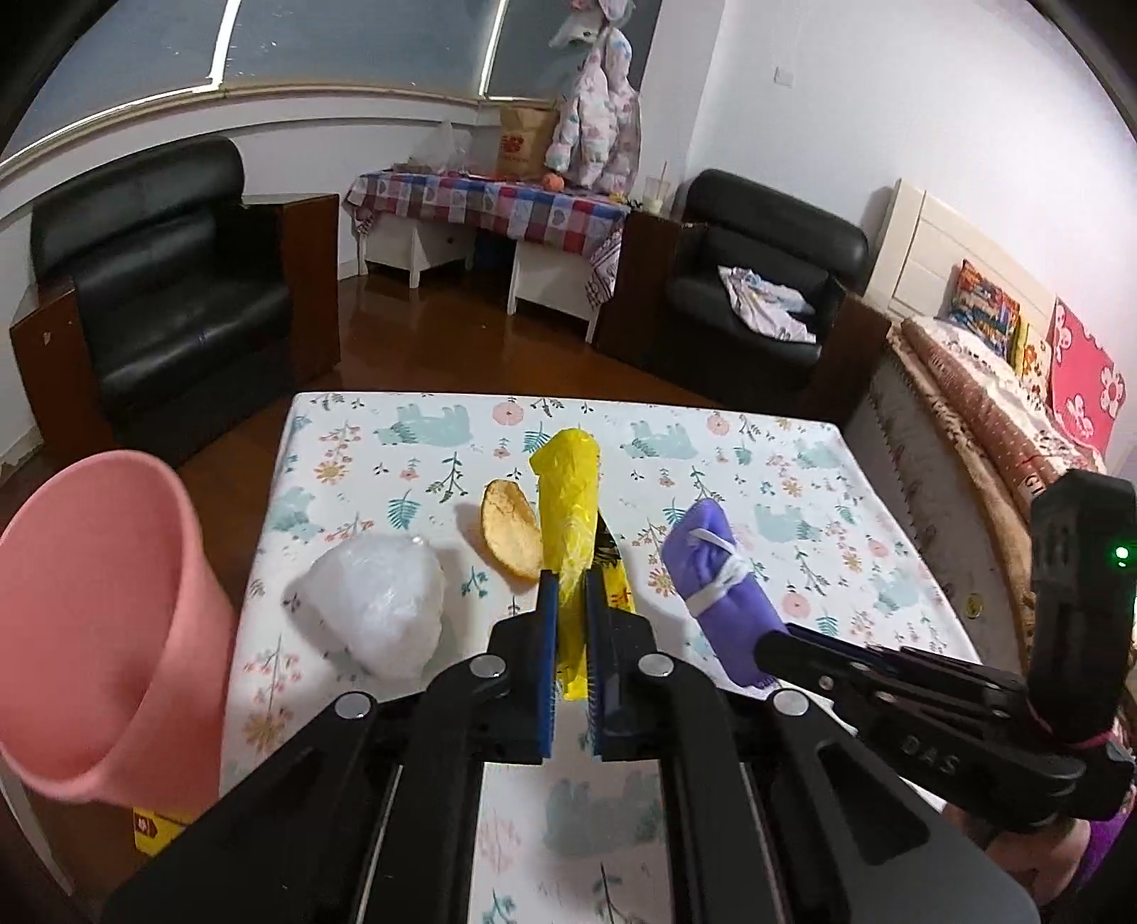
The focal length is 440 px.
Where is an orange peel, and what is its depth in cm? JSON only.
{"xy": [507, 530], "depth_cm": 24.3}
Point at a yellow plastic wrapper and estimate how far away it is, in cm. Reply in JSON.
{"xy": [567, 497], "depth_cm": 14.4}
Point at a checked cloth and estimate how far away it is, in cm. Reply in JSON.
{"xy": [490, 205], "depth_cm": 141.2}
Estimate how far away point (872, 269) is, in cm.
139.0
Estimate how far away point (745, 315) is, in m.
1.22
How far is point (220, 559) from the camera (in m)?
0.65
